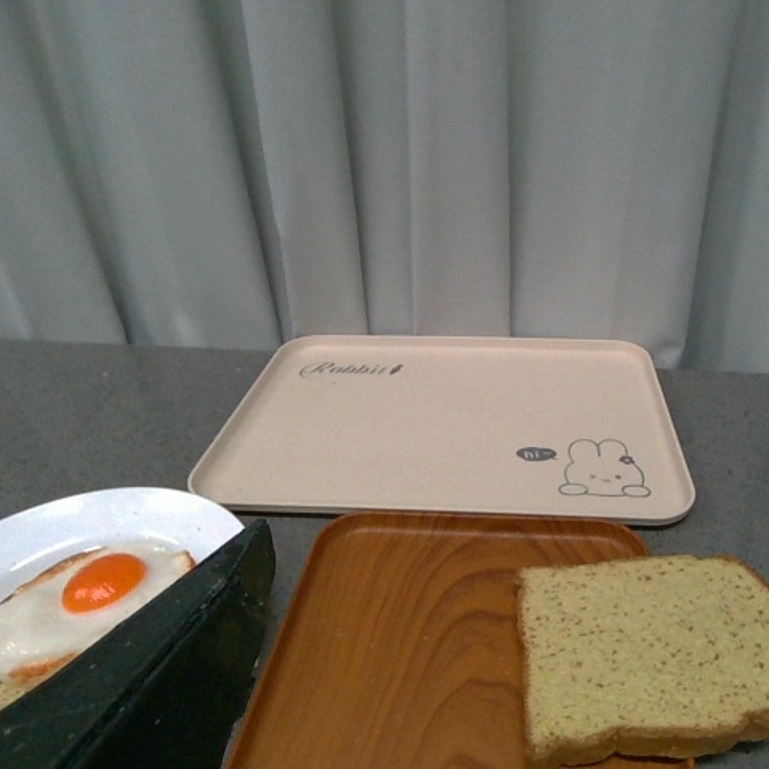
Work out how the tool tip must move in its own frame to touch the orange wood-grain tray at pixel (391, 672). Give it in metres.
left 0.05; down 0.24; forward 0.15

